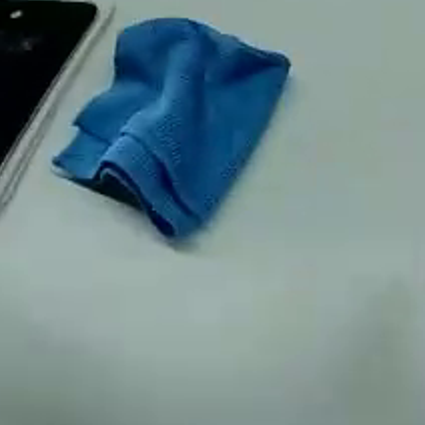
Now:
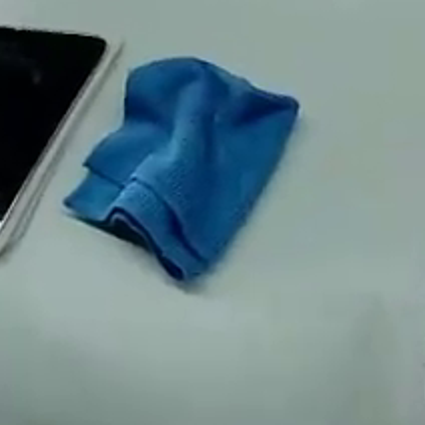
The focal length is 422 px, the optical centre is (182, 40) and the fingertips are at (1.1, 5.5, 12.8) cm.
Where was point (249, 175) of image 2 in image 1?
[240, 132]
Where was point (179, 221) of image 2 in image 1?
[169, 174]
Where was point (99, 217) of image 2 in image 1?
[88, 175]
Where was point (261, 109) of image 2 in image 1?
[251, 66]
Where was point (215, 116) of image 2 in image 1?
[205, 75]
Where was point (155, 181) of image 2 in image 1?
[144, 134]
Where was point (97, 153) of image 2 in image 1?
[86, 112]
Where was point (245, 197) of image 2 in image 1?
[237, 154]
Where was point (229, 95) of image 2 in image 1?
[219, 53]
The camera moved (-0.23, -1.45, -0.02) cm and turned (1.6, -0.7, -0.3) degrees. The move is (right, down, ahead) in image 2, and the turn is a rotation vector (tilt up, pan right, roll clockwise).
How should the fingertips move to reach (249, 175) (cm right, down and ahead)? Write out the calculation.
Same point in image 1: (240, 132)
Lens distortion: too large to triangulate
Estimated depth ≈ 17.5 cm
Right of the camera ≈ 2.9 cm
Down from the camera ≈ 5.8 cm
Offset = (right, down, depth) - fingertips = (2.9, 5.8, 17.5) - (1.1, 5.5, 12.8) = (1.8, 0.3, 4.7) cm
Between the fingers? no
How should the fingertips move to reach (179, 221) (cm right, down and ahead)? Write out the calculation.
Same point in image 1: (169, 174)
Lens distortion: too large to triangulate
Estimated depth ≈ 15.1 cm
Right of the camera ≈ -0.1 cm
Down from the camera ≈ 6.9 cm
Offset = (right, down, depth) - fingertips = (-0.1, 6.9, 15.1) - (1.1, 5.5, 12.8) = (-1.2, 1.4, 2.3) cm
Between the fingers? no
